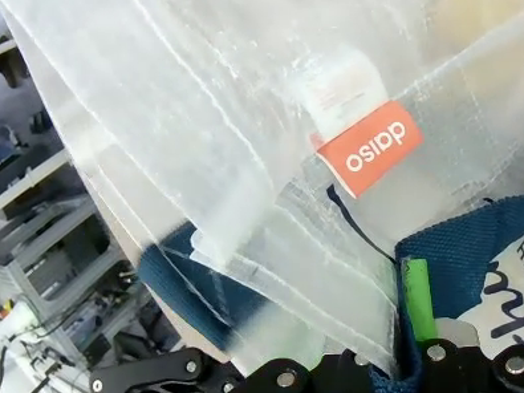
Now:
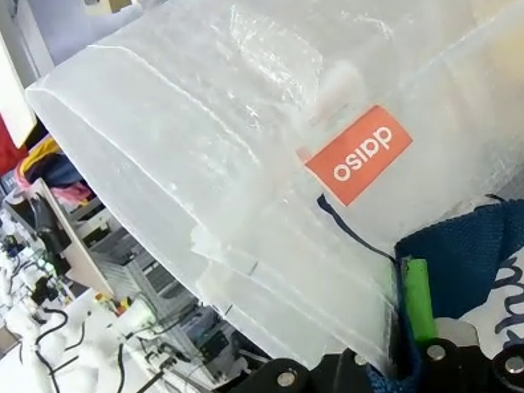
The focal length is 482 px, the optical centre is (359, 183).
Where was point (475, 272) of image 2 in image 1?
moved
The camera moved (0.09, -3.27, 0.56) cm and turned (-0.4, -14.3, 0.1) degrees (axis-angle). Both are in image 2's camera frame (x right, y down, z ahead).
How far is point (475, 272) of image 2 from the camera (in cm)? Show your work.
Same point in image 1: it moved, so can't triangulate
Depth by eye ≈ 13.3 cm
